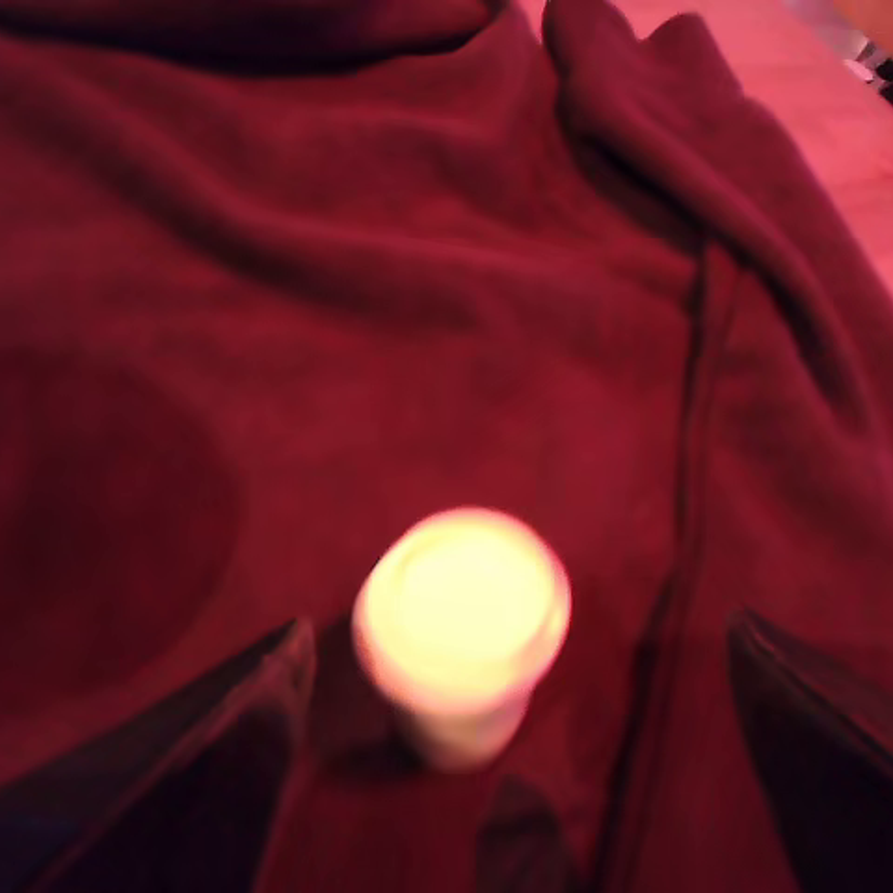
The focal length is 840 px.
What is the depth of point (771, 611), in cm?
19.8
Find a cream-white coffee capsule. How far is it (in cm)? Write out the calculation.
Pixel: (460, 631)
Endpoints: (364, 581), (540, 679)
Size in the image = √((540 − 364)² + (679 − 581)²) = 201 px
True size ≈ 3.5 cm
Distance = focal length × true size ÷ size in the image = 840 × 3.5 ÷ 201 = 14.6 cm
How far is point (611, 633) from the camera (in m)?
0.194
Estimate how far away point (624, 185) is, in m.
0.302
